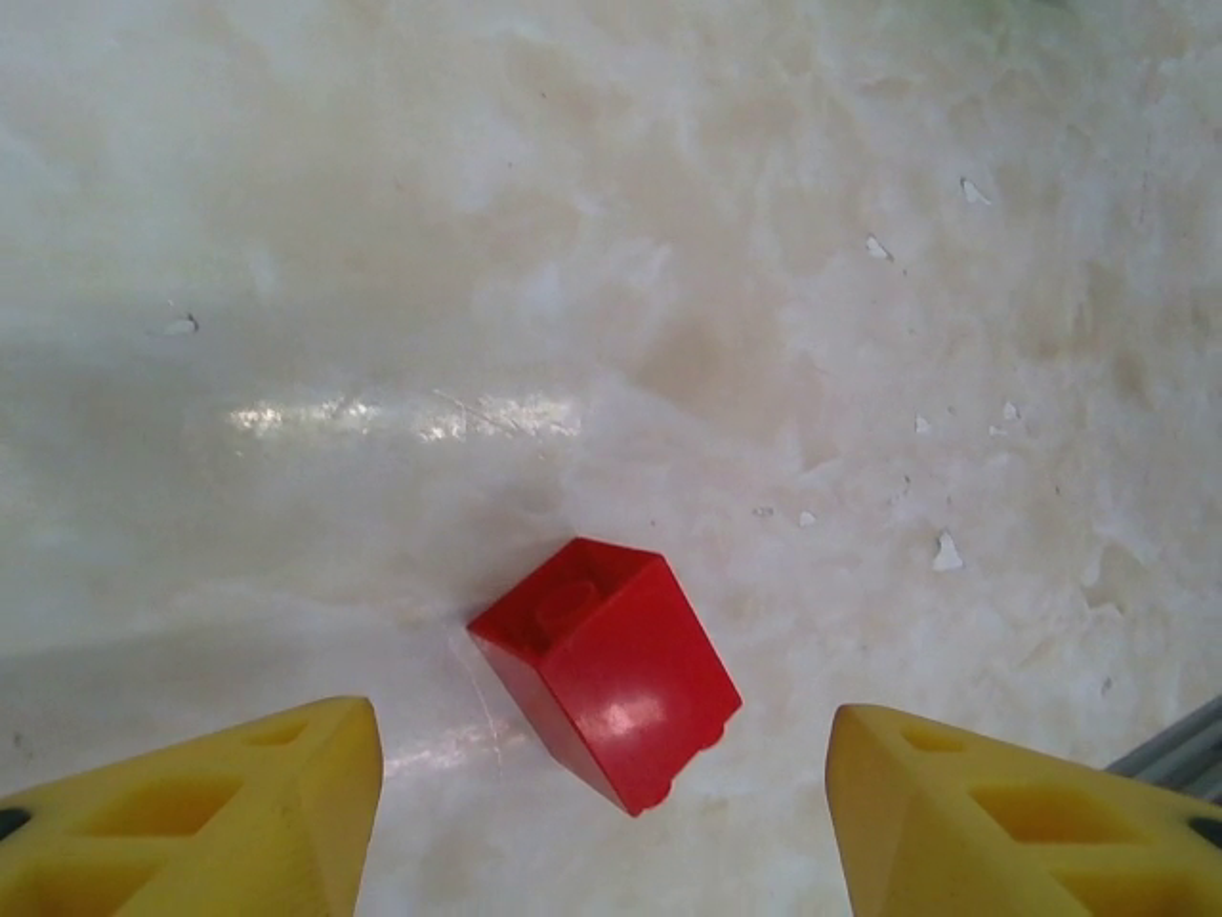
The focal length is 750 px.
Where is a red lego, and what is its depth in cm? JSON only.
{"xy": [596, 640], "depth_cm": 13.2}
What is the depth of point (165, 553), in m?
0.124
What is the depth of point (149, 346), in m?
0.123
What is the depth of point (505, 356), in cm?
15.6
